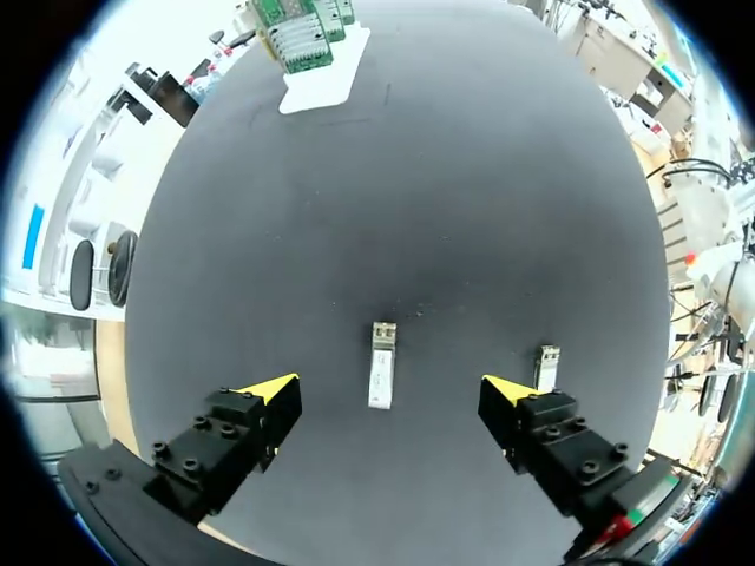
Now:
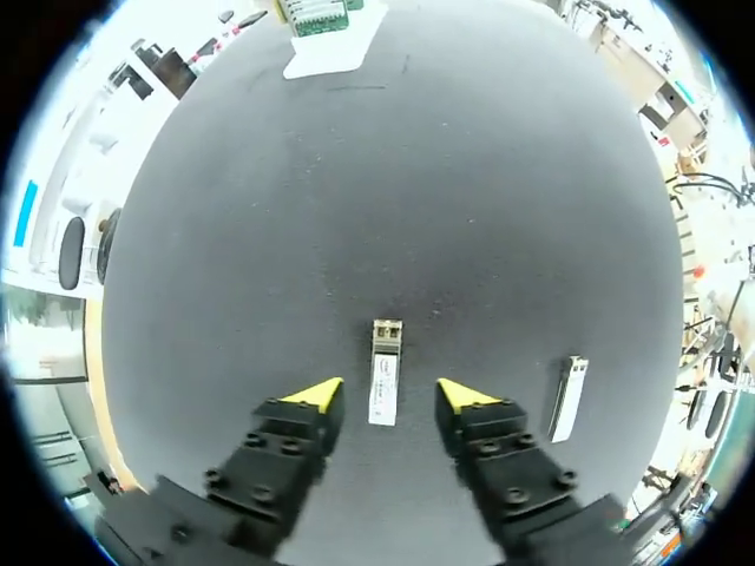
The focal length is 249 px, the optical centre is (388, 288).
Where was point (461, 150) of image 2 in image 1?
[438, 173]
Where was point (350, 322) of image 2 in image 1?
[351, 326]
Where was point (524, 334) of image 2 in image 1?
[500, 327]
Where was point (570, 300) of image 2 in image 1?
[542, 295]
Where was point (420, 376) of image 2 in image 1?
[412, 367]
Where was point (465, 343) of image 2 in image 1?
[447, 338]
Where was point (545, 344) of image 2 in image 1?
[521, 336]
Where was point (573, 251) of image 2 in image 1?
[543, 252]
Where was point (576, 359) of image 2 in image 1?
[547, 348]
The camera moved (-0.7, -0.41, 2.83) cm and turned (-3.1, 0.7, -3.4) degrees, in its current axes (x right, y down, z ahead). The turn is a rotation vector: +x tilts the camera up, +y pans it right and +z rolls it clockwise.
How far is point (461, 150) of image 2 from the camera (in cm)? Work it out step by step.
In image 1: (438, 173)
Lens distortion: too large to triangulate
Depth ≈ 14.2 cm
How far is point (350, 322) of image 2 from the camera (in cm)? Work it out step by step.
In image 1: (351, 326)
Lens distortion: small
With the camera's turn undone = (351, 326) rotated by (3.1, -0.7, 3.4) degrees = (346, 310)
Shift in y = 310 − 322 = -12 px
Pixels from centre = 310 − 288 = 22 px
Depth = (focal length × move down − pixels from centre × move ahead) / shift = (249 × (-0.41) − 22 × 2.83) / (-12) = (-102.09 − 62.26) / (-12) = -164.35 / (-12) = 13.7 cm
